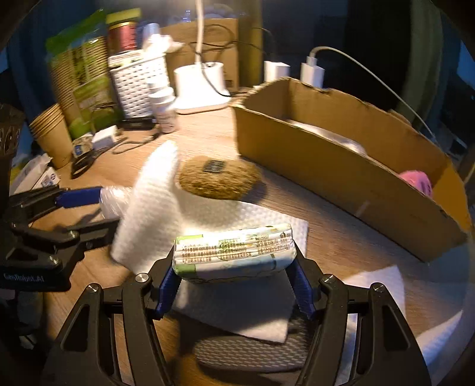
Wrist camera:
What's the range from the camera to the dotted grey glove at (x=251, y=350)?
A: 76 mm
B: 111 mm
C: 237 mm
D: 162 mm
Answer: A
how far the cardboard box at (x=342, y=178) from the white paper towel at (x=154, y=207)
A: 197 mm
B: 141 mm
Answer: B
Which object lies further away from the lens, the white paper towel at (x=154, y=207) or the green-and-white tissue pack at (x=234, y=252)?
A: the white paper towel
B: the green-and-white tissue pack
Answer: A
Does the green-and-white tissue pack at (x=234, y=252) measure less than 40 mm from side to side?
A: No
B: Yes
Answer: B
